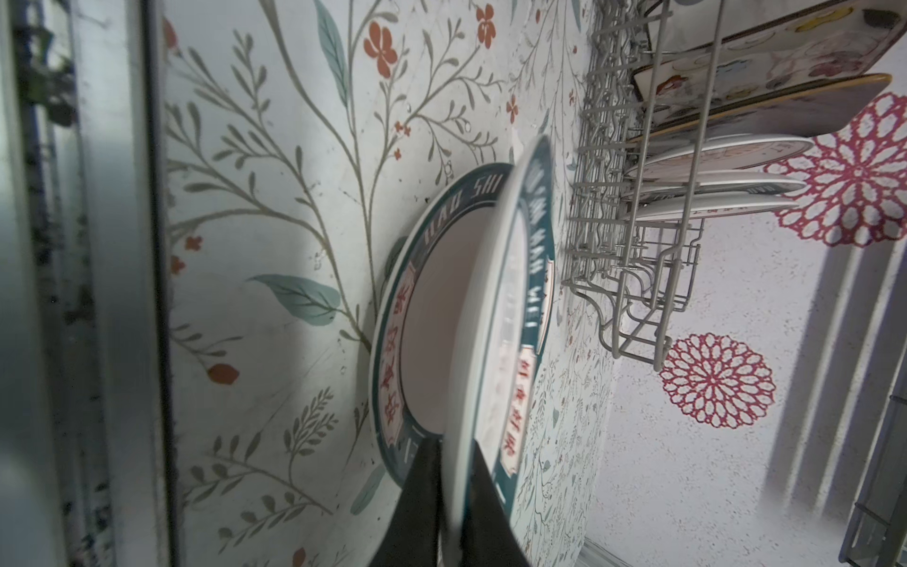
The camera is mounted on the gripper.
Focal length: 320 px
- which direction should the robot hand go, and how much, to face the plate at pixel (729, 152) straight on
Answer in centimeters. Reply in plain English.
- Move 29.8 centimeters to the right and 4.6 centimeters up to align with the plate at pixel (729, 152).
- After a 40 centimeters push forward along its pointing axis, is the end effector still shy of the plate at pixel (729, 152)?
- No
